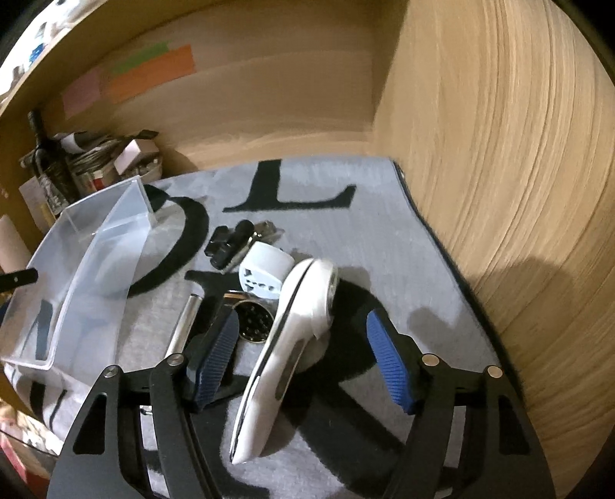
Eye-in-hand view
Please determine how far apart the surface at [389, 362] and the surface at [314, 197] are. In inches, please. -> approx. 10.0 inches
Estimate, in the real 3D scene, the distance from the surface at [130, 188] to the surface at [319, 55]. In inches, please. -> approx. 14.3 inches
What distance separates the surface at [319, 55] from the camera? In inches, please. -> approx. 11.8 inches
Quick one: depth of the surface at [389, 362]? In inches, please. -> approx. 3.1 inches
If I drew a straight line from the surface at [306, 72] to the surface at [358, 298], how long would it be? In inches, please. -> approx. 14.9 inches
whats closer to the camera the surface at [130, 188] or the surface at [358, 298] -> the surface at [358, 298]
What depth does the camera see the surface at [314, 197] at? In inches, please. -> approx. 11.9 inches
